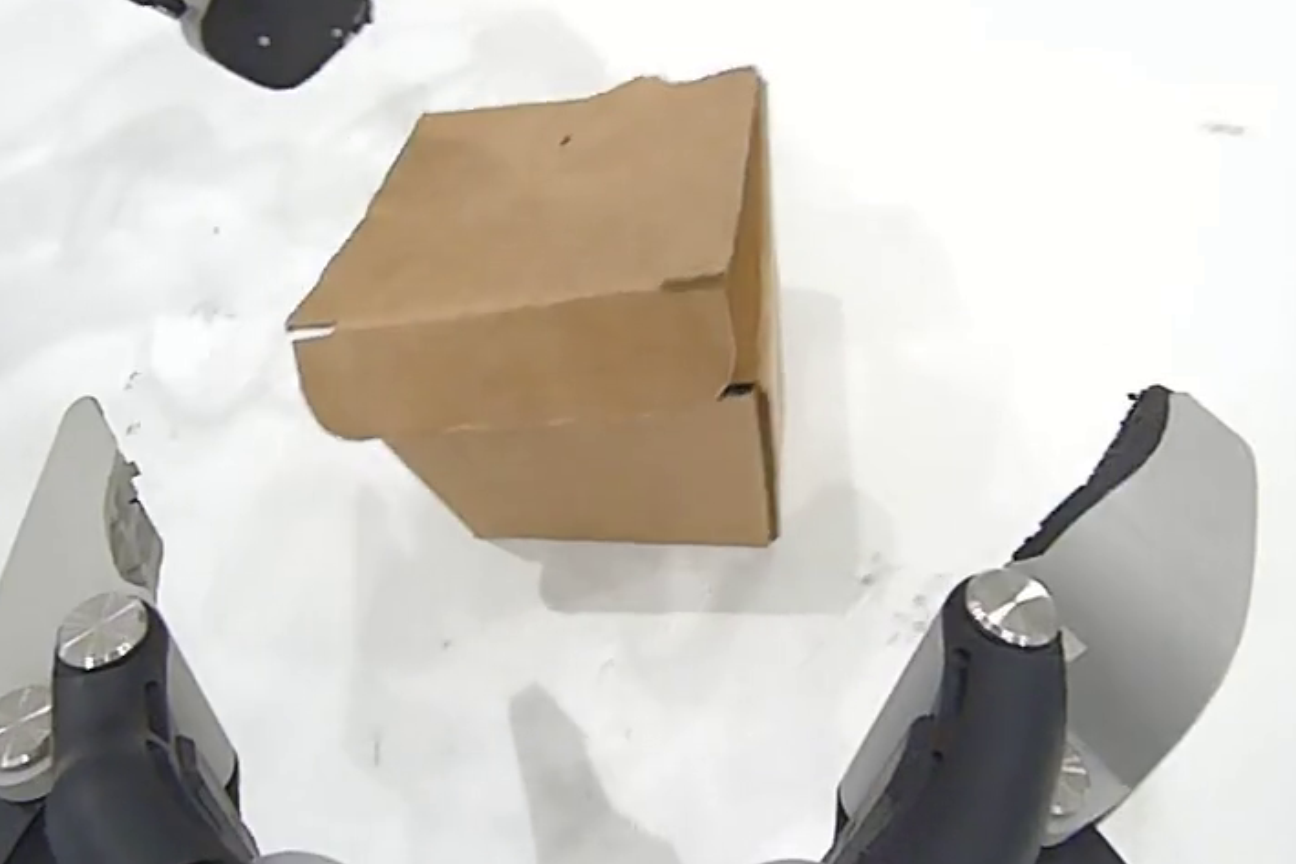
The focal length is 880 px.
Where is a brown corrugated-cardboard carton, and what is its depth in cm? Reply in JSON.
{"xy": [549, 309], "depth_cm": 14.5}
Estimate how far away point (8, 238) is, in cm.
37.6
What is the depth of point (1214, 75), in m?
0.250
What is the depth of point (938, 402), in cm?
22.7
